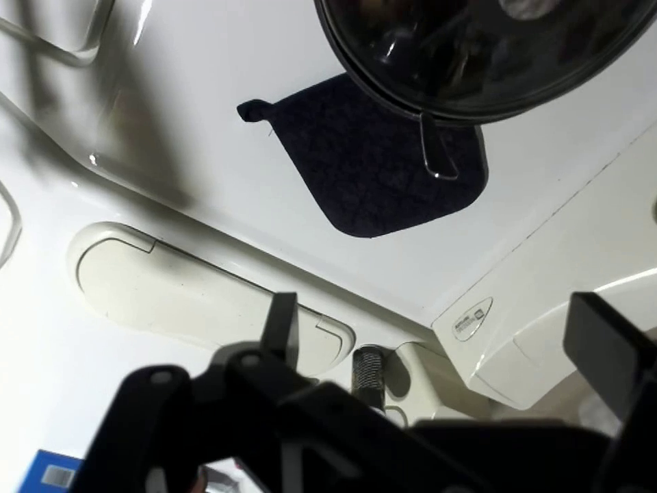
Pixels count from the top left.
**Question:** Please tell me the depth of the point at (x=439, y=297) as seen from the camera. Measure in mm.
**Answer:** That's 585 mm.

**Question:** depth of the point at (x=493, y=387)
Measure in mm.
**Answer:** Approximately 575 mm.

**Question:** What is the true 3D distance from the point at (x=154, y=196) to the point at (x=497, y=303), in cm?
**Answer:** approx 37 cm

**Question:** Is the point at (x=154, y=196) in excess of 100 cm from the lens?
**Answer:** nope

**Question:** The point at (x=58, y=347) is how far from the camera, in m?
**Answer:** Close to 0.62 m.

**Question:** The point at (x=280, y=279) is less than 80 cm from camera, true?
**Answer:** yep

